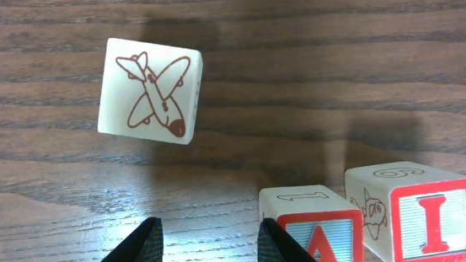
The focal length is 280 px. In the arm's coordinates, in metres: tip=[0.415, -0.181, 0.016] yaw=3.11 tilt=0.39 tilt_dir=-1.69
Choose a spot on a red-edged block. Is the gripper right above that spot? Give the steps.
Red-edged block: at (317, 216)
Where the gripper would land: (203, 208)
Gap right in the image ≈ 0.037 m
Gap up in the image ≈ 0.007 m (as if seen from straight overhead; perspective puts the point's pixel below the landing spot)
Image right, in the arm's axes = (cos(yaw), sin(yaw)) = (cos(3.11), sin(3.11)) = (-1.000, 0.032)
Image up, in the arm's axes = (-sin(yaw), cos(yaw)) = (-0.032, -1.000)
Move = gap right × image right + gap up × image up = 0.037 × (-1.000, 0.032) + 0.007 × (-0.032, -1.000) = (-0.037, -0.006) m
Target = tip + move = (0.415, -0.181) + (-0.037, -0.006) = (0.378, -0.187) m
Length of the move = √((-0.037)² + (-0.006)²) = 0.037 m
Lined up (within 0.02 m)? 0.037 ≥ 0.02, so no
